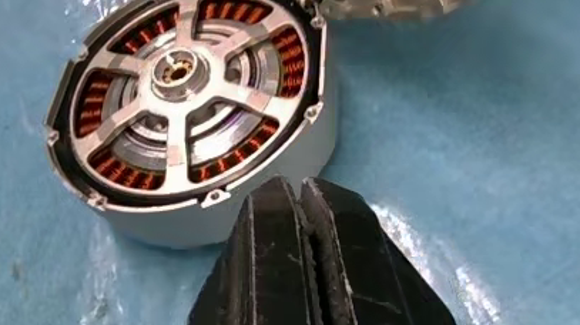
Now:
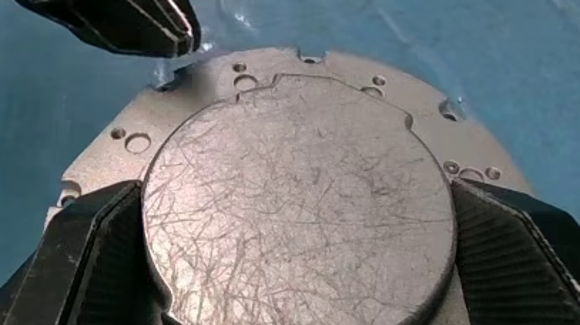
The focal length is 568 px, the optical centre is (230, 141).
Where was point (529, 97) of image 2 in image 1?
out of view
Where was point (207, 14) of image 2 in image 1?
out of view
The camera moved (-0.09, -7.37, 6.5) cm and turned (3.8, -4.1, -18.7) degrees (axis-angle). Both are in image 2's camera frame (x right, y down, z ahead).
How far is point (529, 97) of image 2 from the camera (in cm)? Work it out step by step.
In image 1: out of view, so can't triangulate
Depth by eye ≈ 22.9 cm
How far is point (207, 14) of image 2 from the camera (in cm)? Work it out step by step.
In image 1: out of view, so can't triangulate
Depth by eye ≈ 29.8 cm
